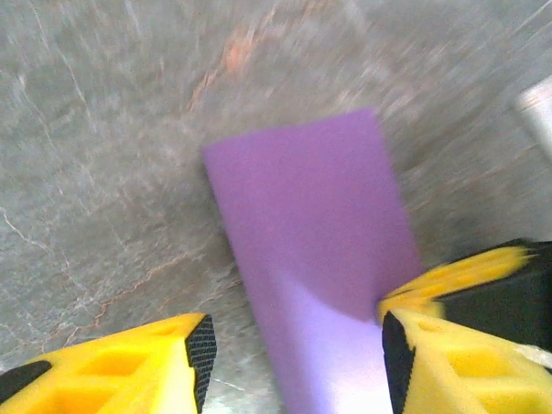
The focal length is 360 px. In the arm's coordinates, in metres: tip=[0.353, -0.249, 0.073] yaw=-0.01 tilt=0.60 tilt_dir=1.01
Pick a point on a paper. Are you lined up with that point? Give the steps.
Paper: pixel (312, 212)
Going straight down, the gripper lands at: (246, 286)
Gap right in the image ≈ 0.031 m
Gap up in the image ≈ 0.030 m
Image right, in the arm's axes = (cos(yaw), sin(yaw)) = (cos(-0.01), sin(-0.01)) = (1.000, -0.010)
Image up, in the arm's axes = (-sin(yaw), cos(yaw)) = (0.010, 1.000)
Move = gap right × image right + gap up × image up = 0.031 × (1.000, -0.010) + 0.030 × (0.010, 1.000) = (0.031, 0.030) m
Goal = tip + move = (0.353, -0.249) + (0.031, 0.030) = (0.384, -0.219) m
Length of the move = √(0.031² + 0.030²) = 0.043 m
Lined up (within 0.02 m)? 0.043 ≥ 0.02, so no
